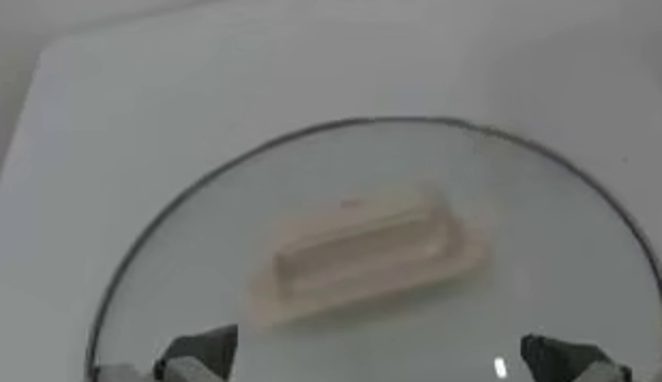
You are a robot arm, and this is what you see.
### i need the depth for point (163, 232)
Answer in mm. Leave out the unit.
401

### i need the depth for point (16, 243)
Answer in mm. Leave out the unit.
422

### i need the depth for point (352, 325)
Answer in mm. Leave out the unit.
333

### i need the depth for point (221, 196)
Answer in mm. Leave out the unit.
413

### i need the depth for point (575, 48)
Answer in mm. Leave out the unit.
473

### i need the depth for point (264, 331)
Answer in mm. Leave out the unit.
339

